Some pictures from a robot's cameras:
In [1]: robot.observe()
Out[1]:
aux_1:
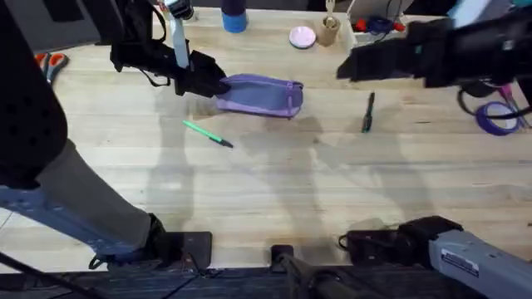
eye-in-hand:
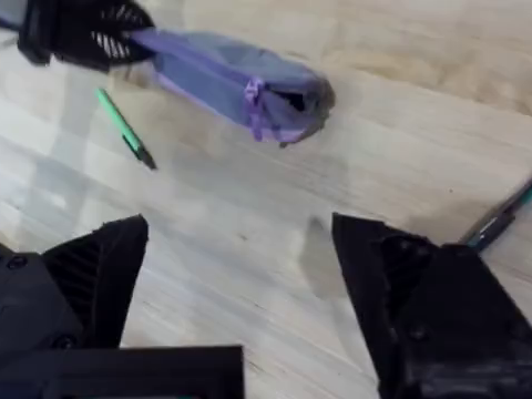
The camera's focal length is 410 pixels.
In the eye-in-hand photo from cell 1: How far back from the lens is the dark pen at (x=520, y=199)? Approximately 369 millimeters.
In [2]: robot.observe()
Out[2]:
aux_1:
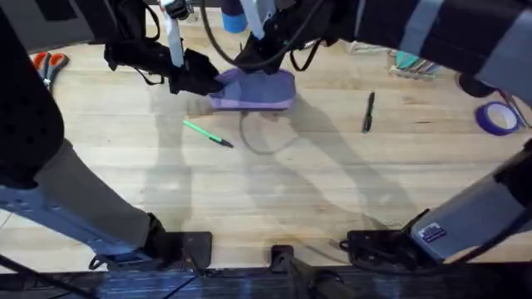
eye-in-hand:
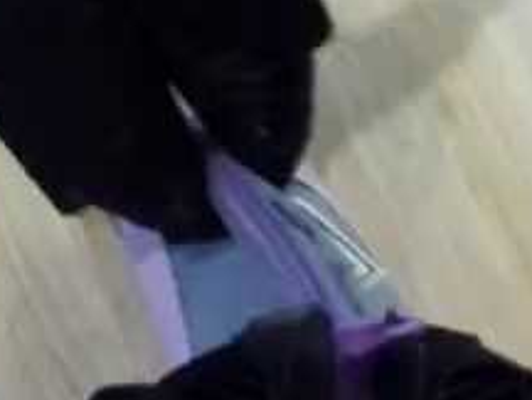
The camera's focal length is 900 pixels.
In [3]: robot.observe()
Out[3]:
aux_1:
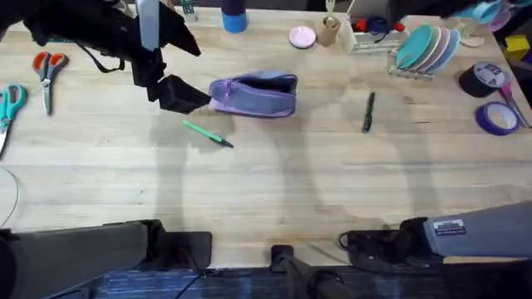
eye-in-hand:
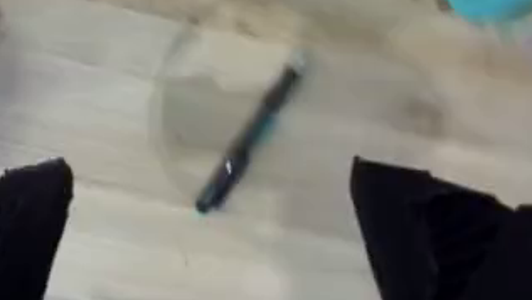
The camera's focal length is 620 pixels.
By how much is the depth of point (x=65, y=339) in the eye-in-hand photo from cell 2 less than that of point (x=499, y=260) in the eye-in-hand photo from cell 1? 50 millimeters.
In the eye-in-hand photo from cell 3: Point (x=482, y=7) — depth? Approximately 386 millimeters.
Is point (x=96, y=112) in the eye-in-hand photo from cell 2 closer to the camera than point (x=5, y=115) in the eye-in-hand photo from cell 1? Yes.
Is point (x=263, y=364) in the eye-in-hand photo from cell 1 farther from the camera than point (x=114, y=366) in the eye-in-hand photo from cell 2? Yes.
